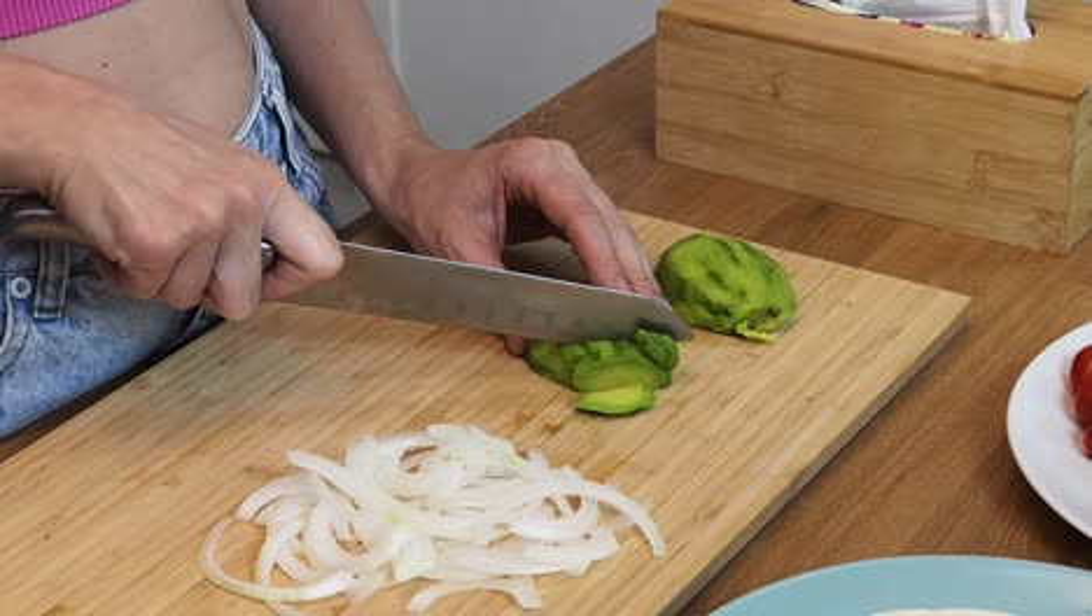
Need to know how long the knife blade seen at (484, 299) is before moving on.
A) 3cm B) 21cm C) 11cm D) 6cm
-> B) 21cm
How much distance separates the camera from the belt loop seen at (52, 281)?
A) 145cm B) 77cm
-> A) 145cm
Depth of the knife blade seen at (484, 299) from the viewer?
A) 143cm B) 264cm
-> A) 143cm
